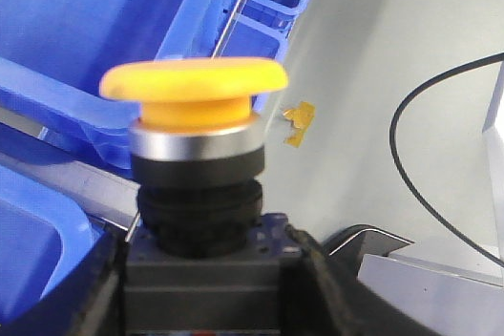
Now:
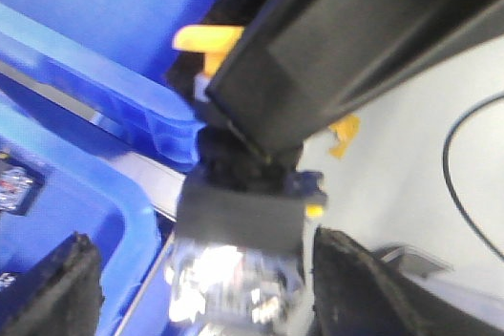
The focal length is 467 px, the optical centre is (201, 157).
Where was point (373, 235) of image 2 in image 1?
[334, 220]
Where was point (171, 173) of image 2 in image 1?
[118, 180]
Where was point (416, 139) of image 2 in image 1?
[368, 124]
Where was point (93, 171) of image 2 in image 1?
[23, 191]
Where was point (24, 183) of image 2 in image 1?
out of view
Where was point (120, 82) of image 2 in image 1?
[47, 95]
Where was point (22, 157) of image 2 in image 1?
out of view
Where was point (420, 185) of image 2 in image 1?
[375, 168]
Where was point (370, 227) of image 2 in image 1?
[333, 211]
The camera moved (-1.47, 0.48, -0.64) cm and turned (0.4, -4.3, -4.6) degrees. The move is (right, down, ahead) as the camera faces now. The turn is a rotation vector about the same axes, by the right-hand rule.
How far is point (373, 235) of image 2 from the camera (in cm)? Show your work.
Same point in image 1: (334, 220)
Lens distortion: small
Corrected for the turn = (334, 220) rotated by (-0.4, 4.3, 4.6) degrees = (367, 237)
Parallax in x = 367 − 373 = -6 px, too small to triangulate
Depth ≈ 116.1 cm
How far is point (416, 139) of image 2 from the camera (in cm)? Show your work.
Same point in image 1: (368, 124)
Lens distortion: small
Corrected for the turn = (368, 124) rotated by (-0.4, 4.3, 4.6) degrees = (411, 142)
Parallax in x = 411 − 416 = -5 px, too small to triangulate
Depth ≈ 122.7 cm
